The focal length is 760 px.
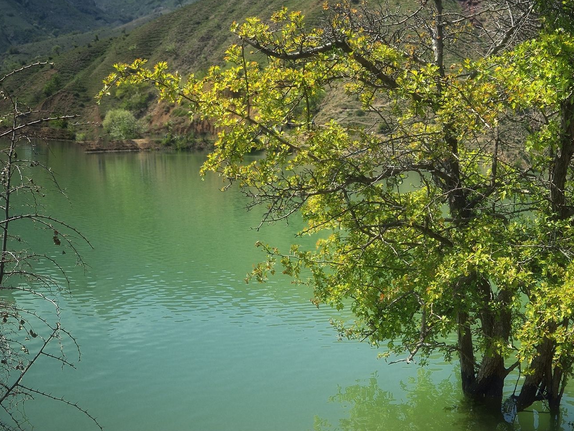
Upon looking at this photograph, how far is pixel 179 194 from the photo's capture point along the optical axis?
52.8 meters

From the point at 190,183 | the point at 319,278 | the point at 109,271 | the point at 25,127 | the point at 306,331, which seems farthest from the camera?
the point at 190,183

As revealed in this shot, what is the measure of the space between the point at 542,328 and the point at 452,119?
11.5ft

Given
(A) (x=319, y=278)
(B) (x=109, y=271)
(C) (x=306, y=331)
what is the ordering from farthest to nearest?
(B) (x=109, y=271) > (C) (x=306, y=331) > (A) (x=319, y=278)

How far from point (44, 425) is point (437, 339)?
24.9ft

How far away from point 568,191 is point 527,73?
242 centimetres

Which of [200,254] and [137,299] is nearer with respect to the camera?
[137,299]

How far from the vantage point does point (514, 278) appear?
10.7 meters

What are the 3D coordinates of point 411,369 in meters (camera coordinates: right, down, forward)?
(3.01, 3.67, 17.96)

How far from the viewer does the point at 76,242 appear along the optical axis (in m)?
34.2

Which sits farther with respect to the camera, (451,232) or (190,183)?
(190,183)

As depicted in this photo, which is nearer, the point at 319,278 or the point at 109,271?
the point at 319,278

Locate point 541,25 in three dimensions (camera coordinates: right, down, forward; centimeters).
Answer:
(389, -289, 1100)

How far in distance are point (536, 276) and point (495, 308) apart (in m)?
1.23

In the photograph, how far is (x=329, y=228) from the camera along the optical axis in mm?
12907

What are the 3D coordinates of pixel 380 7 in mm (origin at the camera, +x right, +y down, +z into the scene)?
(1626, -3515, 12705)

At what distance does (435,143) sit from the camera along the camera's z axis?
12.1 metres

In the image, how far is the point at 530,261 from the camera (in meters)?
11.6

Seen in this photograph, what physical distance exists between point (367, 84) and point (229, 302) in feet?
41.0

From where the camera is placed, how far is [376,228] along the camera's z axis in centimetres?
1240

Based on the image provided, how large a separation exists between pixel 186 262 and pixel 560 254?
20.0 m

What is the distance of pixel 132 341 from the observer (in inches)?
802

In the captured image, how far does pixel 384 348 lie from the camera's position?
19943mm
